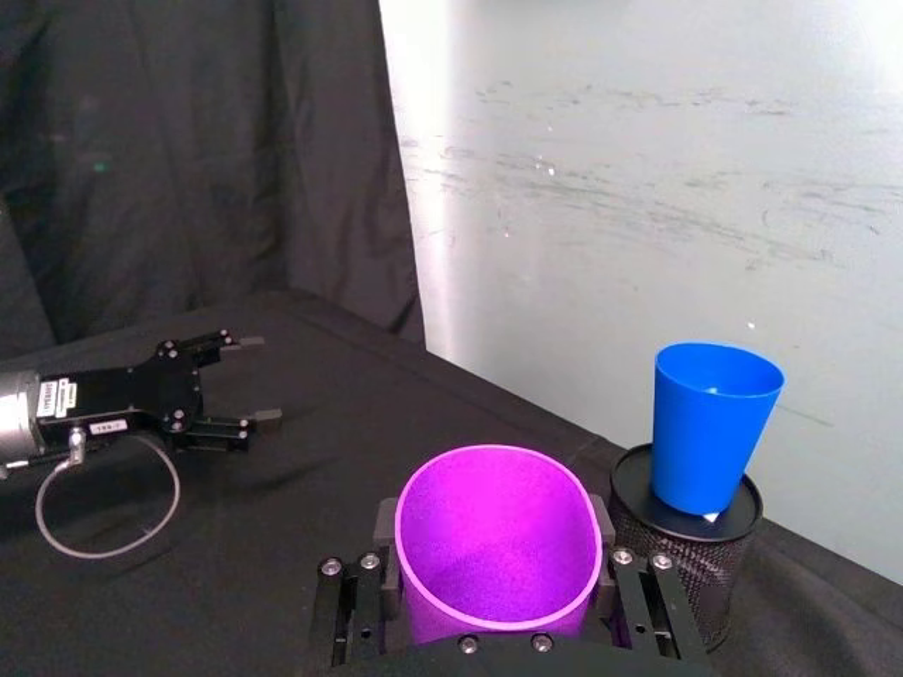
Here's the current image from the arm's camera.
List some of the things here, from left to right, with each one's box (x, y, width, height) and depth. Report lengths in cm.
1. black mesh pen holder: [610, 444, 152, 206]; 29.2 cm
2. blue cup: [652, 343, 132, 172]; 26.7 cm

